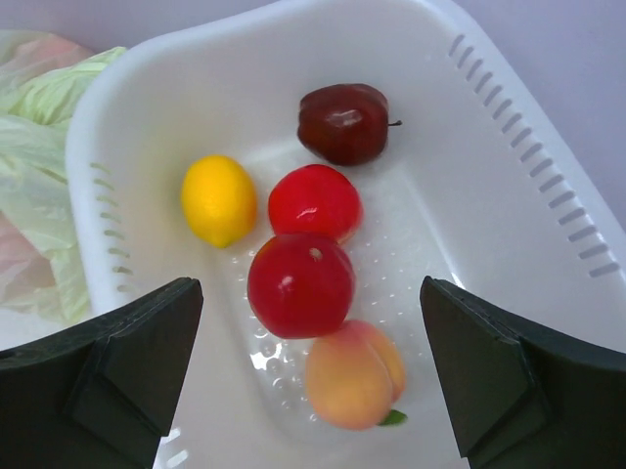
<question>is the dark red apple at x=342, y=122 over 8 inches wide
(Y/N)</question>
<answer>N</answer>
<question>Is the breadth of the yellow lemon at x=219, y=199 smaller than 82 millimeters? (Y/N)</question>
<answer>Y</answer>
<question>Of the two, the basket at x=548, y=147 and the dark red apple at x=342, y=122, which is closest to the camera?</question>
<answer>The basket</answer>
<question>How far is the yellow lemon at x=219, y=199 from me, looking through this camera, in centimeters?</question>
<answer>Roughly 32.1 centimeters</answer>
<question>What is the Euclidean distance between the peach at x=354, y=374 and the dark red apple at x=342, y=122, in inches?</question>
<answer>Roughly 8.0 inches</answer>
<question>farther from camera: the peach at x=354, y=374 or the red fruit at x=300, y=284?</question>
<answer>The peach</answer>
